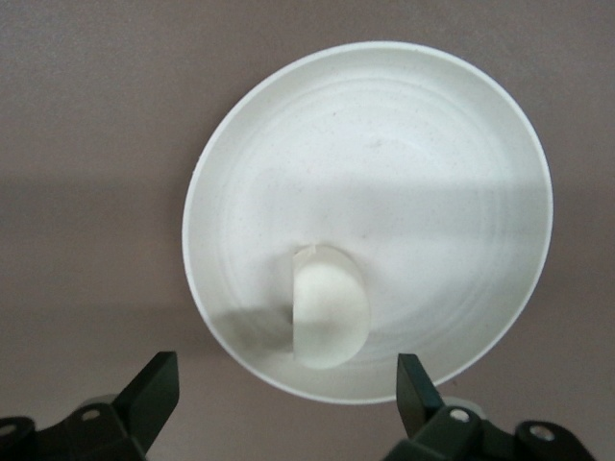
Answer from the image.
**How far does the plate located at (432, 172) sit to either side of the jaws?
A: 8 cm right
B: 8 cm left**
A: 8 cm right

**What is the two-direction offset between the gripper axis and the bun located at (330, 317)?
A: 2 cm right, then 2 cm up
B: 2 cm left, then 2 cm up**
A: 2 cm right, then 2 cm up

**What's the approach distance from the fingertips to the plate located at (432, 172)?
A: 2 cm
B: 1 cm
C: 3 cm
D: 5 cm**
D: 5 cm

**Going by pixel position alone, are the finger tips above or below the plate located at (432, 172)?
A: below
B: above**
A: below

